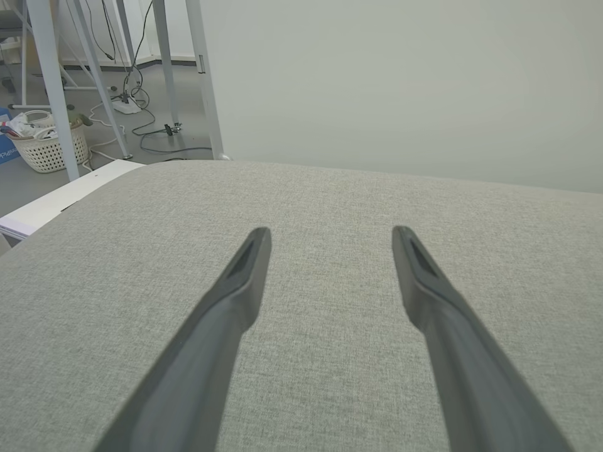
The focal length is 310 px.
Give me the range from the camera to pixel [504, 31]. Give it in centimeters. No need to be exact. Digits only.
45

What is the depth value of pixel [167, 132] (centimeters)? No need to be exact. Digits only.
150

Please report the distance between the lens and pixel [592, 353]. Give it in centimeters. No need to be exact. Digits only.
18

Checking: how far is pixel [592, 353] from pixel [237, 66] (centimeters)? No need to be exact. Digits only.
65

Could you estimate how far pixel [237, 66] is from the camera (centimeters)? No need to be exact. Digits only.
59

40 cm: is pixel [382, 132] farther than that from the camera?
Yes

